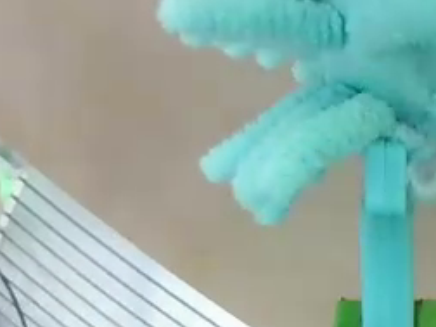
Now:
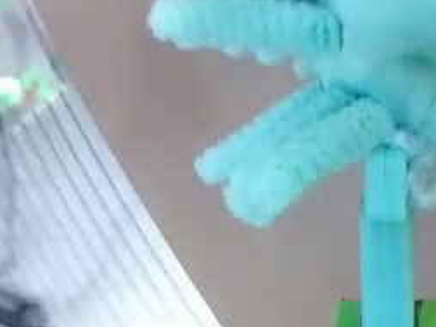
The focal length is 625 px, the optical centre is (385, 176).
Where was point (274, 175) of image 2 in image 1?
moved
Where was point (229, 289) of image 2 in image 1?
[273, 310]
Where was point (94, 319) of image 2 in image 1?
out of view
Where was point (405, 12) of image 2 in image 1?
moved
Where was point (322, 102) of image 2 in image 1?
moved
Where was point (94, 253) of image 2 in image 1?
out of view
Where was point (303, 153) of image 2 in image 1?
moved
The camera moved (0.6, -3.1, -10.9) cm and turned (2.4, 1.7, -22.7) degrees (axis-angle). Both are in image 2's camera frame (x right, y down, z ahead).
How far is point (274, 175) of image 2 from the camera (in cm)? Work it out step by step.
Match in image 1: it moved, so can't triangulate
Depth by eye ≈ 10.9 cm
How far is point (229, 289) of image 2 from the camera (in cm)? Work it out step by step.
Match in image 1: (273, 310)
Lens distortion: too large to triangulate
Depth by eye ≈ 70.2 cm
